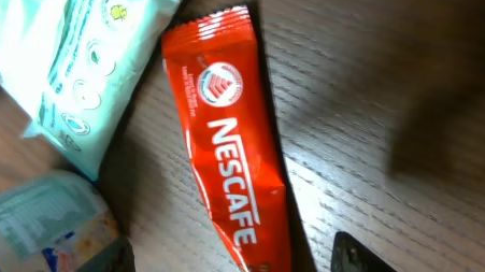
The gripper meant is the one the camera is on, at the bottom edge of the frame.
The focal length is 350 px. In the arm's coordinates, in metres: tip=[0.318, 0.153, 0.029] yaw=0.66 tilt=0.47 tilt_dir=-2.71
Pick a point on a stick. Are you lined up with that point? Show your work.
Stick: at (230, 170)
Spot straight below the gripper: (266, 213)
Error right in the picture ~ -0.013 m
Error up in the picture ~ 0.015 m
Picture right, in the arm's axes = (cos(yaw), sin(yaw)) = (cos(0.66), sin(0.66)) = (0.790, 0.613)
Picture up, in the arm's axes = (-sin(yaw), cos(yaw)) = (-0.613, 0.790)
Move = error right * picture right + error up * picture up = -0.013 * (0.790, 0.613) + 0.015 * (-0.613, 0.790) = (-0.019, 0.004) m
Goal = tip + move = (0.318, 0.153) + (-0.019, 0.004) = (0.299, 0.157) m
Length of the move = sqrt((-0.019)**2 + 0.004**2) = 0.019 m
Lined up (within 0.02 m)? 0.019 < 0.02, so yes
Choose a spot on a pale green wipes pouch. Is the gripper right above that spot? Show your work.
Pale green wipes pouch: at (90, 42)
Spot straight below the gripper: (266, 213)
Error right in the picture ~ -0.056 m
Error up in the picture ~ 0.056 m
Picture right, in the arm's axes = (cos(yaw), sin(yaw)) = (cos(0.66), sin(0.66)) = (0.790, 0.613)
Picture up, in the arm's axes = (-sin(yaw), cos(yaw)) = (-0.613, 0.790)
Move = error right * picture right + error up * picture up = -0.056 * (0.790, 0.613) + 0.056 * (-0.613, 0.790) = (-0.079, 0.010) m
Goal = tip + move = (0.318, 0.153) + (-0.079, 0.010) = (0.239, 0.163) m
Length of the move = sqrt((-0.079)**2 + 0.010**2) = 0.080 m
Lined up (within 0.02 m)? 0.080 >= 0.02, so no
